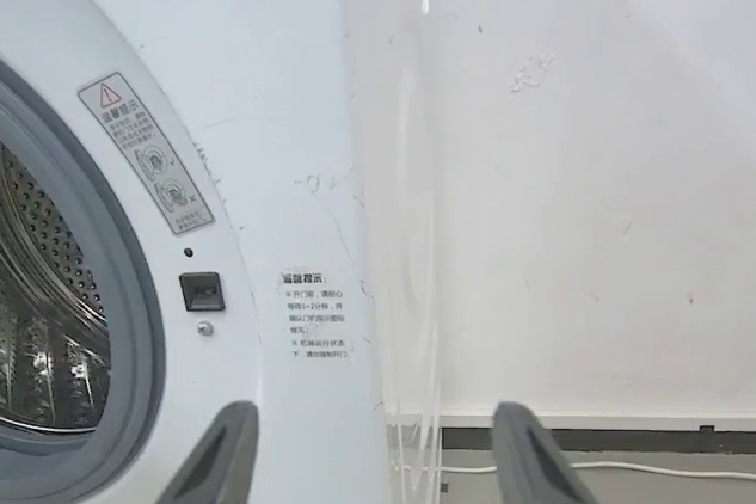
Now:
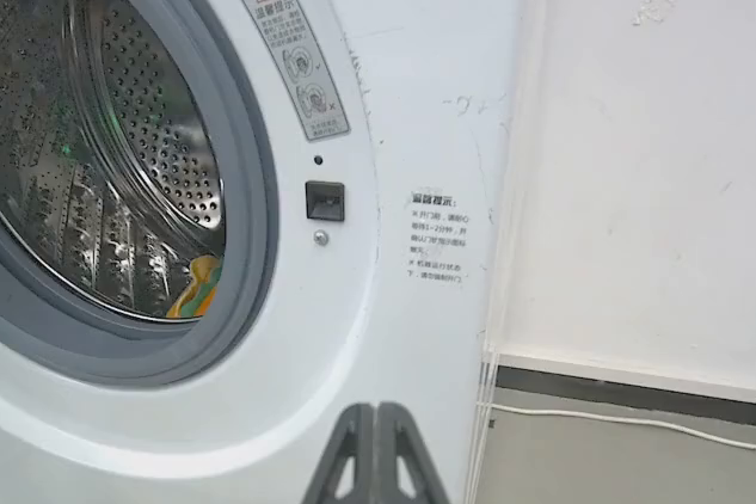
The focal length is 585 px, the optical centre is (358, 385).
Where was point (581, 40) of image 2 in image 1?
[467, 111]
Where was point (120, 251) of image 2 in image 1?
[38, 362]
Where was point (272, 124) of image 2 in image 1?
[138, 223]
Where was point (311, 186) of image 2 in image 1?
[185, 279]
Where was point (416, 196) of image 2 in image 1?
[286, 277]
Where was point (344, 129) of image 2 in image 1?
[208, 220]
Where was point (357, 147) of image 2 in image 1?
[222, 236]
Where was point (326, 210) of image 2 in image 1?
[206, 301]
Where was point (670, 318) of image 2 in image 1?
[600, 359]
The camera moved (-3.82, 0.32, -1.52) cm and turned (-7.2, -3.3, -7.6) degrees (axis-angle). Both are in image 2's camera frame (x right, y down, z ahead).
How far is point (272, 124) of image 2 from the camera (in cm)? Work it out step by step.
In image 1: (138, 223)
Lens distortion: small
Without the rotation = (138, 223) rotated by (7.2, 3.3, 7.6) degrees = (195, 118)
Disparity in x = 195 - 272 = -77 px
Pixels from centre = 195 - 358 = -163 px
Depth = (focal length * move right - pixels from centre * move ahead) / disparity = (585 * (-3.82) - (-163) * (-1.52)) / (-77) = (-2234.7 - 247.76) / (-77) = -2482.46 / (-77) = 32.2 cm
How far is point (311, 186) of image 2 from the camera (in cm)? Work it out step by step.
In image 1: (185, 279)
Lens distortion: small
Without the rotation = (185, 279) rotated by (7.2, 3.3, 7.6) degrees = (237, 183)
Disparity in x = 237 - 311 = -74 px
Pixels from centre = 237 - 358 = -121 px
Depth = (focal length * move right - pixels from centre * move ahead) / disparity = (585 * (-3.82) - (-121) * (-1.52)) / (-74) = (-2234.7 - 183.92) / (-74) = -2418.62 / (-74) = 32.7 cm
